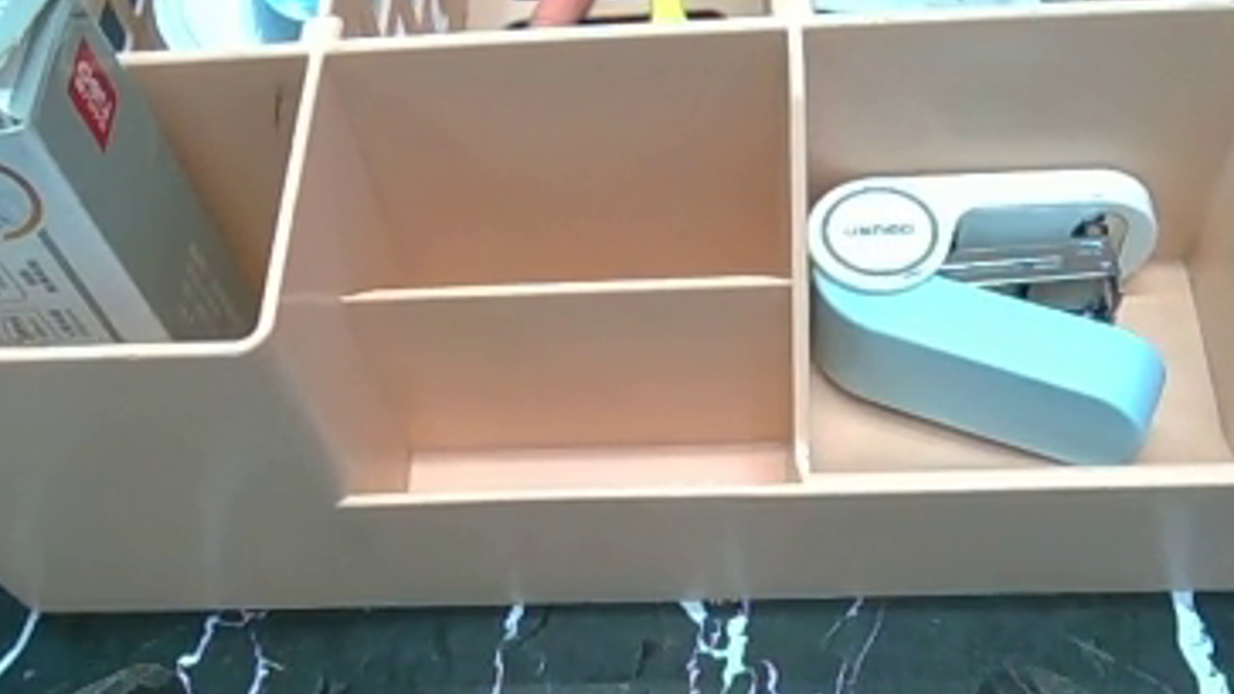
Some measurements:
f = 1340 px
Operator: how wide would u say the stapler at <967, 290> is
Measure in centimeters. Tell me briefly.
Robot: Maybe 5.7 centimetres.
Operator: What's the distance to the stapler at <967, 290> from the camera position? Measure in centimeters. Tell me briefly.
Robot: The camera is 23.4 centimetres from the stapler at <967, 290>.
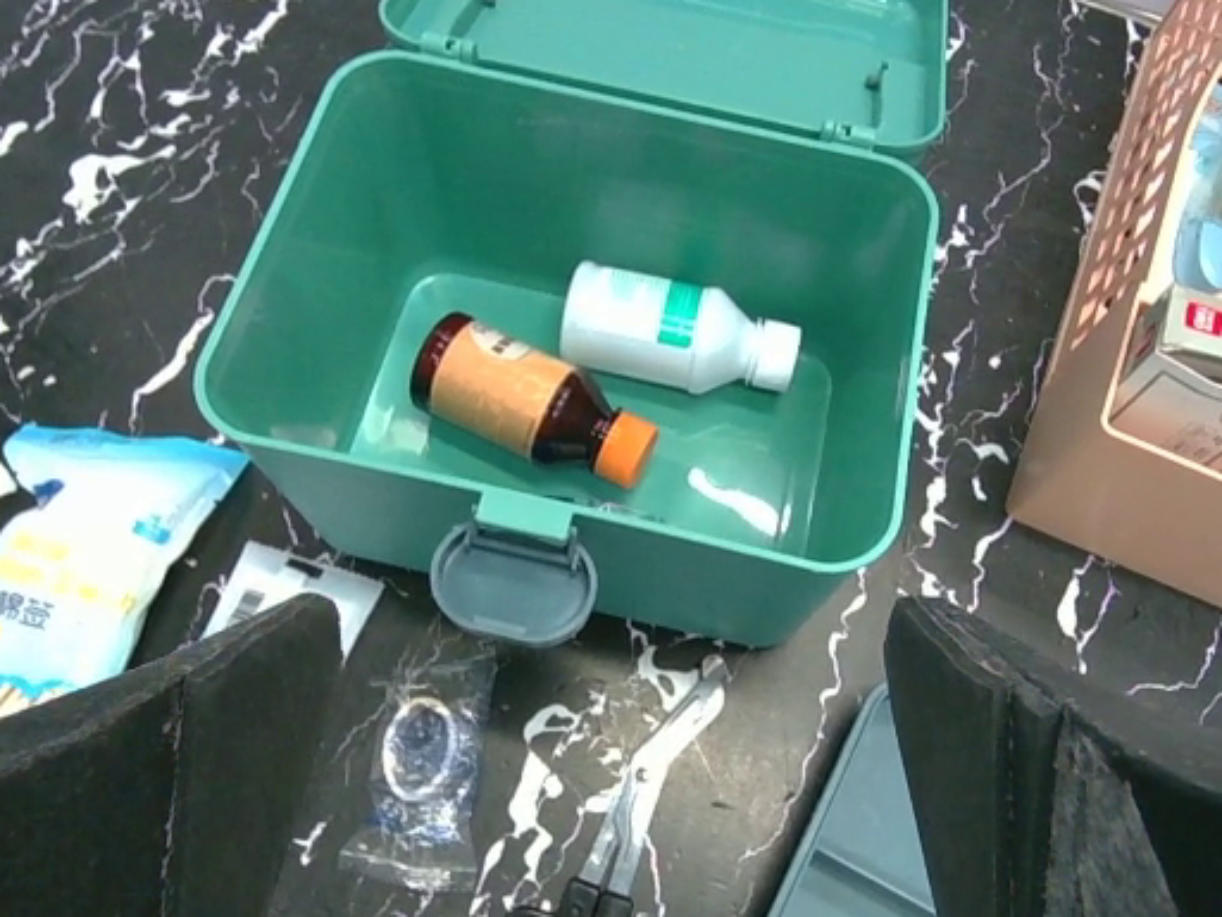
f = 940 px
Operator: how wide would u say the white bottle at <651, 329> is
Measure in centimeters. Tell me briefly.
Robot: Maybe 4.3 centimetres.
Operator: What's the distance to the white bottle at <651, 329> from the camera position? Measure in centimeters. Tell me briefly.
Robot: The camera is 38.8 centimetres from the white bottle at <651, 329>.
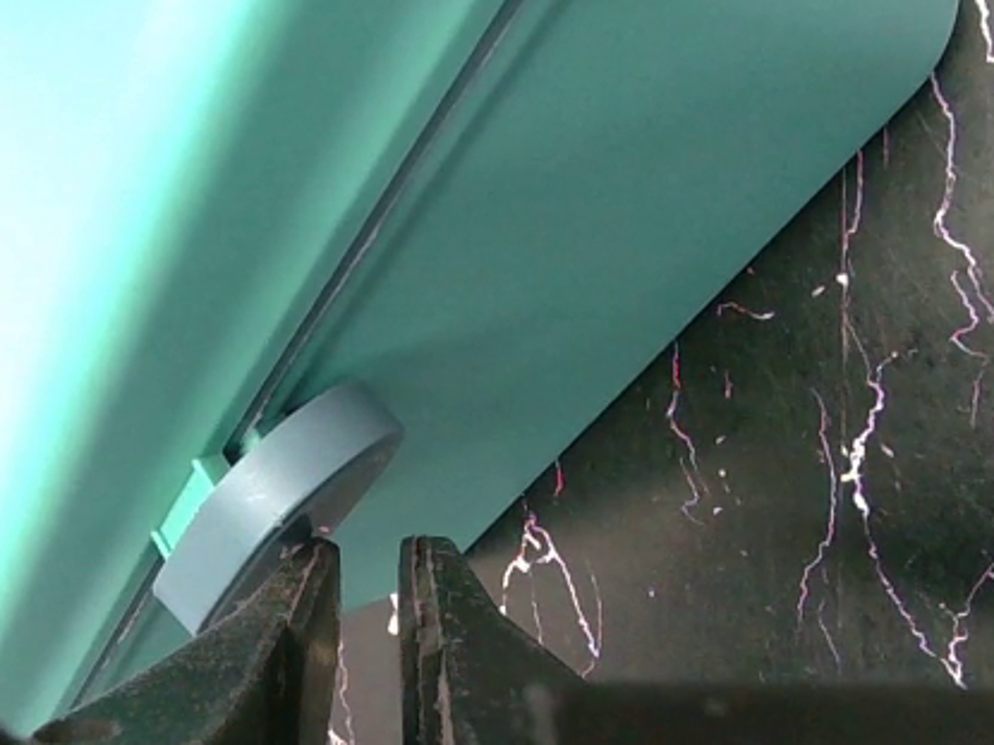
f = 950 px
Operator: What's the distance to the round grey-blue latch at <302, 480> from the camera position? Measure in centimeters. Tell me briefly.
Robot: The camera is 12.7 centimetres from the round grey-blue latch at <302, 480>.
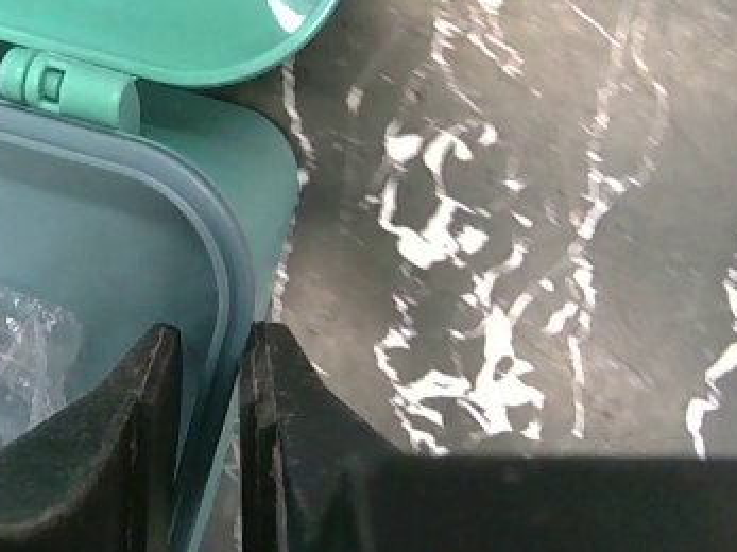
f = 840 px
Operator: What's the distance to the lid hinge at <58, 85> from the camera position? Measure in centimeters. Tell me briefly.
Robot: The camera is 12.6 centimetres from the lid hinge at <58, 85>.
